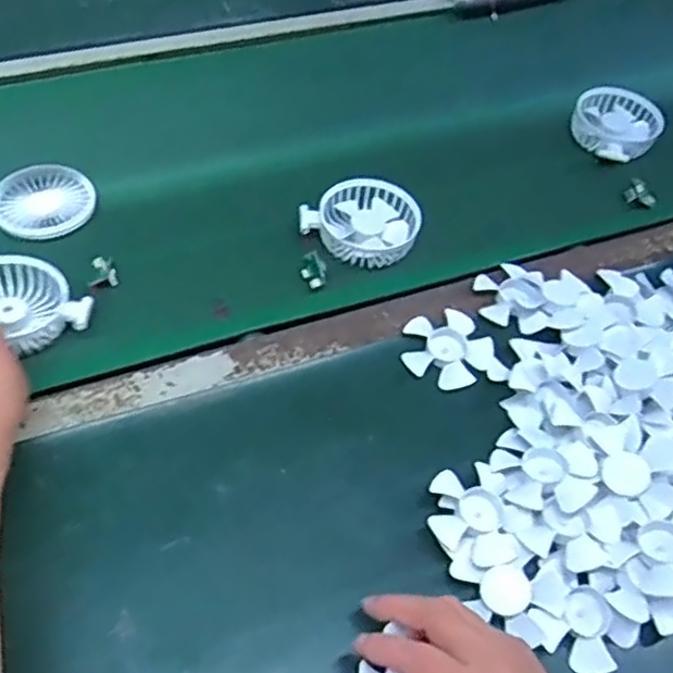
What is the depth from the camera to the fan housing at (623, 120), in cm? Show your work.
Edges: (569, 124), (664, 124)
Actual span across the view: about 10.5 cm
Apparent span = 664 - 569 = 95 px
Focal length: about 720 px
Distance = focal length * actual span / apparent span = 720 * 10.5 / 95 = 79.6 cm
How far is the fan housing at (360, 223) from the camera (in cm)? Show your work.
Edges: (299, 223), (422, 223)
Actual span across the view: about 11.4 cm
Apparent span = 422 - 299 = 123 px
Distance = focal length * actual span / apparent span = 720 * 11.4 / 123 = 66.7 cm
